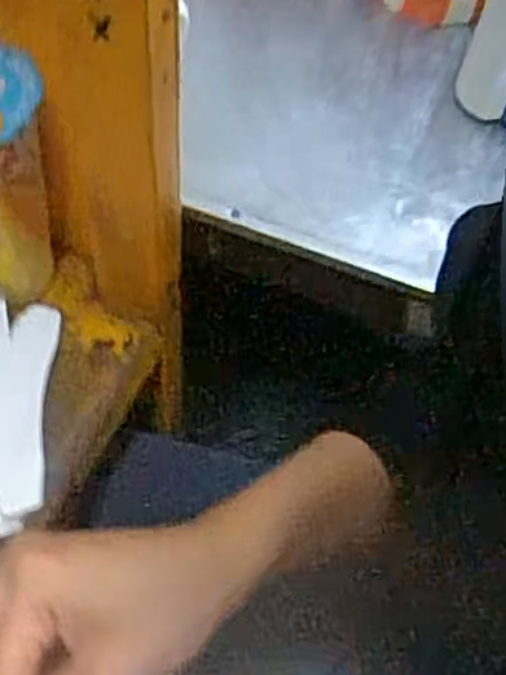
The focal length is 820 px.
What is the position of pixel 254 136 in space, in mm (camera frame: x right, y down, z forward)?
(-2, -176, 742)

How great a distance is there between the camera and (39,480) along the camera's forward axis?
0.515 m

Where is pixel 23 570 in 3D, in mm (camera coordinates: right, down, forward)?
(-81, 83, 278)

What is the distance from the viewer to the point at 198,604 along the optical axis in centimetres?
30.4

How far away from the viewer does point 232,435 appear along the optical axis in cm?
65.2

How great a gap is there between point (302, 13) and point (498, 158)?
265 millimetres

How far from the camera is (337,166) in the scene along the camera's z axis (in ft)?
2.391

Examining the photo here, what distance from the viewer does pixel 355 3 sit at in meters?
0.860

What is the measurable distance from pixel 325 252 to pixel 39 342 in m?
0.239

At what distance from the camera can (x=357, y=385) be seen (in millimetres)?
657

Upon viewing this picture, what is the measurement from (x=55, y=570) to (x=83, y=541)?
0.069 feet

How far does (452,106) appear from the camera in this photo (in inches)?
30.09

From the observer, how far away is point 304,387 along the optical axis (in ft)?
2.154

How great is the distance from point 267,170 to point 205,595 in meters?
0.473

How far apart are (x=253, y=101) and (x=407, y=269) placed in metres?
0.230

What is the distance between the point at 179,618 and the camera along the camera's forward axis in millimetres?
298

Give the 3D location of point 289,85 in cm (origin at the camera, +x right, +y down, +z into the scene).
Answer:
(3.0, -23.1, 78.4)

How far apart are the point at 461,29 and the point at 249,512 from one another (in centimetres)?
63.7
